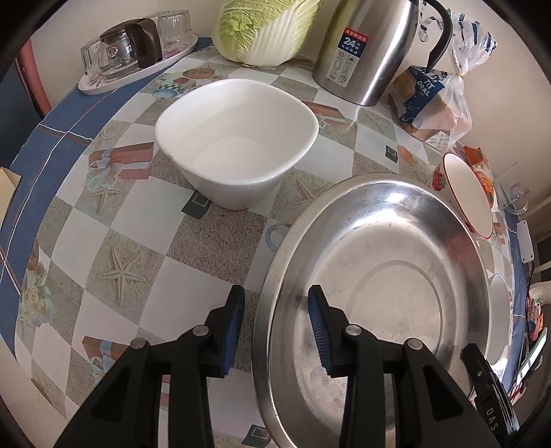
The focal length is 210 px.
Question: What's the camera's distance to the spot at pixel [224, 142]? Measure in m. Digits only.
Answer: 0.194

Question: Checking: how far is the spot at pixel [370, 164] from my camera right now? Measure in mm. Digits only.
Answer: 219

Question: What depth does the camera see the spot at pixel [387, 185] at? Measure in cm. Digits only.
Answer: 13.7

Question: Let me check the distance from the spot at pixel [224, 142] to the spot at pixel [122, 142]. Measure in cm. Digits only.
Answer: 12.5

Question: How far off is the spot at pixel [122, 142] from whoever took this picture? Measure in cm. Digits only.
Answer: 17.7

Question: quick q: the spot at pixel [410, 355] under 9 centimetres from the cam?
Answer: yes

